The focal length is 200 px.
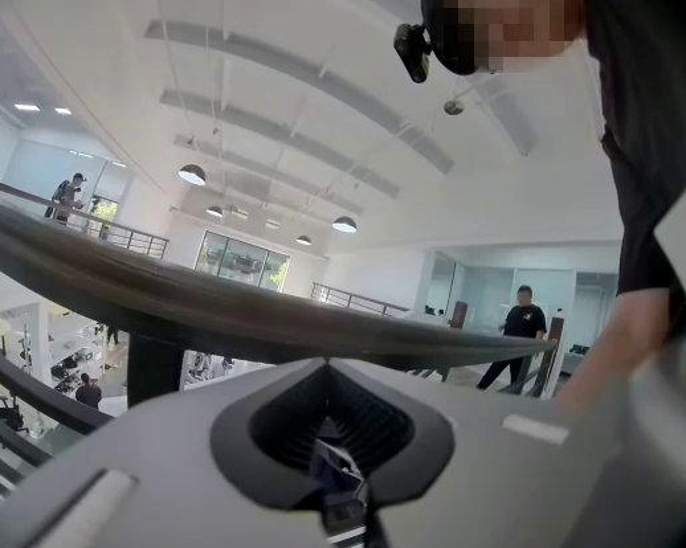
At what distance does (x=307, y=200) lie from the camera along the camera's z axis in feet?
17.77

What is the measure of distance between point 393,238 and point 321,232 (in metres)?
3.45

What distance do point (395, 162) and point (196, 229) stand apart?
628.3 cm

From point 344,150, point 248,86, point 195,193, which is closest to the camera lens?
point 248,86

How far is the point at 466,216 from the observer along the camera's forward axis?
114.16 inches

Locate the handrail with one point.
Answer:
[170, 298]

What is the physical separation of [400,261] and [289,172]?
11.173ft

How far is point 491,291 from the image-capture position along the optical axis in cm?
404.2

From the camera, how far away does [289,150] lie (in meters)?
3.65

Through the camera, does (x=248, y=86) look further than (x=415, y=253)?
No

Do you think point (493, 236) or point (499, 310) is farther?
point (499, 310)

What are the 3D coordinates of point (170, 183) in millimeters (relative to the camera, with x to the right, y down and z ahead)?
(-4795, -2517, 4110)

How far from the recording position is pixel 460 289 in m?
4.53

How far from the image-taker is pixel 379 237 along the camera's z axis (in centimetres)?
480.1

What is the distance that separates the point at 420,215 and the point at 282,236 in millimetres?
4519

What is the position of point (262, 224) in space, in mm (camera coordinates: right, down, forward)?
(-2653, -1650, 6185)

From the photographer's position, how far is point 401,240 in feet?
13.57

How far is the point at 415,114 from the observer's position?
235.0 cm
